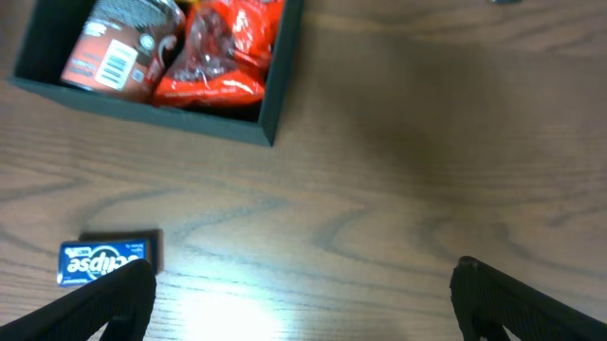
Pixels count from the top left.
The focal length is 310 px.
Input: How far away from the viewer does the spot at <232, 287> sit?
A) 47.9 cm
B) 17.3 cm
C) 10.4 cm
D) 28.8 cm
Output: D
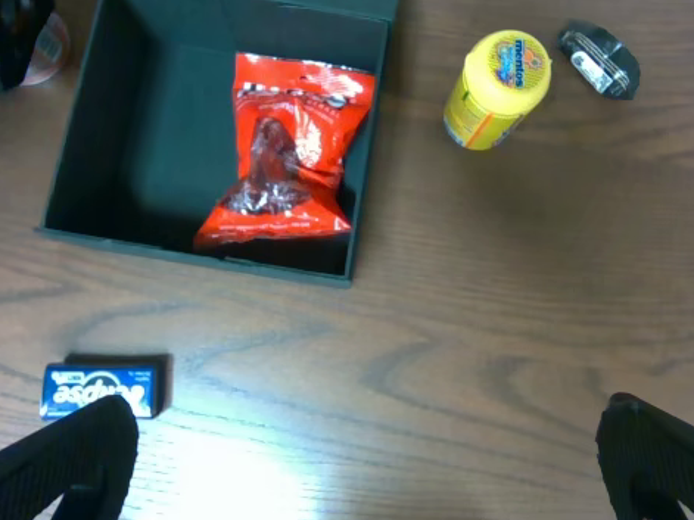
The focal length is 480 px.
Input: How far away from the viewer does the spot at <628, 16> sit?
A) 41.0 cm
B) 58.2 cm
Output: A
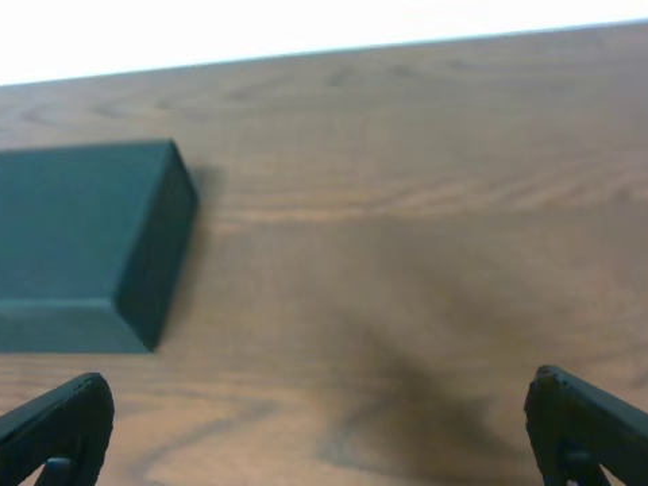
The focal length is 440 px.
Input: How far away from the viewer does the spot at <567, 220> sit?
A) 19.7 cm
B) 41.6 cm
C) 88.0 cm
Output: B
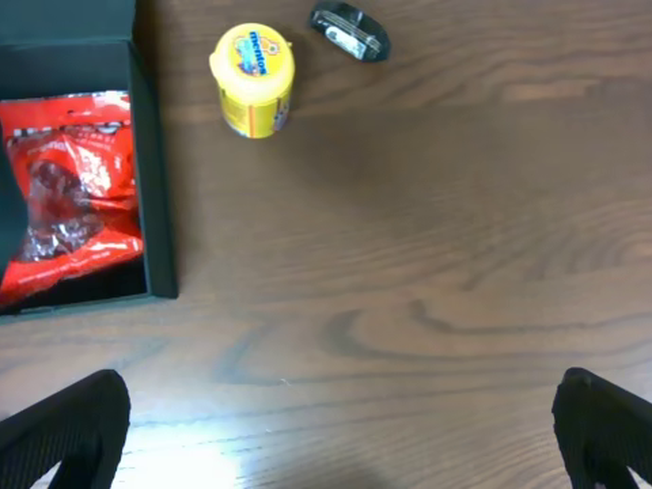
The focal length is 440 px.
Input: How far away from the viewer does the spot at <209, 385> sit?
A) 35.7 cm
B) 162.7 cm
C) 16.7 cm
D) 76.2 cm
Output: A
